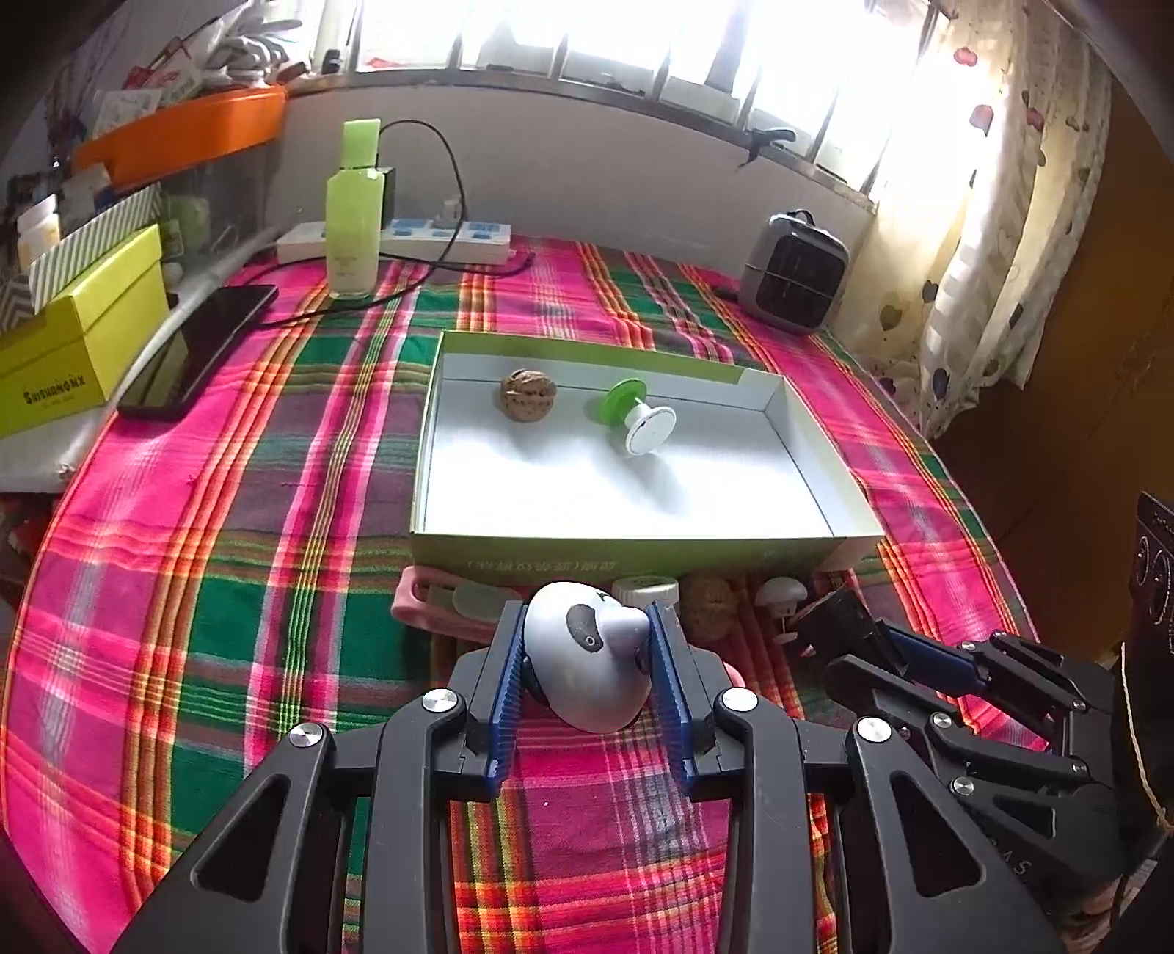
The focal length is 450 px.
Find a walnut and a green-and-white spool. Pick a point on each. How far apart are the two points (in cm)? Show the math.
Walnut: at (527, 395), depth ~ 23.6 cm
Green-and-white spool: at (637, 423), depth ~ 23.3 cm
Offset in the image plane ~ 6.0 cm
Depth offset = 23.6 - 23.3 = 0.3 cm
Straight-line distance = sqrt(offset in the image plane**2 + depth offset**2) = sqrt(6.0**2 + 0.3**2) = 6.0 cm
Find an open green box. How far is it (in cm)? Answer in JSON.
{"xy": [646, 547], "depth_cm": 17.6}
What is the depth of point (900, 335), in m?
0.632
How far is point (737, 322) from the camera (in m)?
0.451
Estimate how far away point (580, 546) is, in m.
0.168
